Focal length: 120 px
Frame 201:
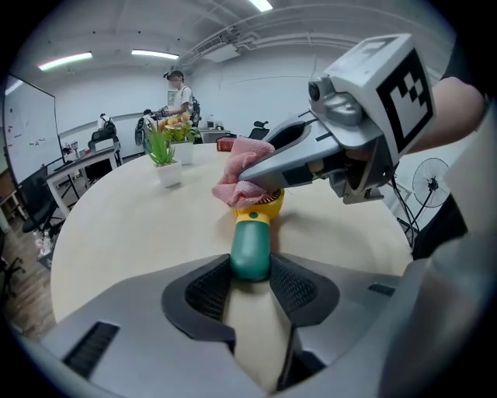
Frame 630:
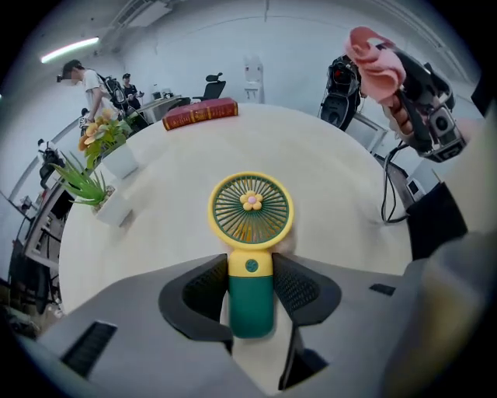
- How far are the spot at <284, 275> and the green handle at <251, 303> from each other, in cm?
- 3.9 cm
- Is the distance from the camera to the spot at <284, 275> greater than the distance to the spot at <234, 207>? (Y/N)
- N
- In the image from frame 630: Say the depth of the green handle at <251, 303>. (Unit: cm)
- 8.4 cm
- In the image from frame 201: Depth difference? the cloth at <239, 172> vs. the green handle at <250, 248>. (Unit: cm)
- 3.2 cm
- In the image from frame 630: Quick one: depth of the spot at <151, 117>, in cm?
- 188.6 cm
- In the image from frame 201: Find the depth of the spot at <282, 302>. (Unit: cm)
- 7.2 cm
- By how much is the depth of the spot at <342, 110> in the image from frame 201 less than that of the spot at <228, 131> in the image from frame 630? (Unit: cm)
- 24.1 cm
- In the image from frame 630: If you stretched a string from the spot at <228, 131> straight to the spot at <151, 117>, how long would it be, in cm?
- 309.2 cm
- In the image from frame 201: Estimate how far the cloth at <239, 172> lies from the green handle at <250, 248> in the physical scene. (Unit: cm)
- 8.2 cm
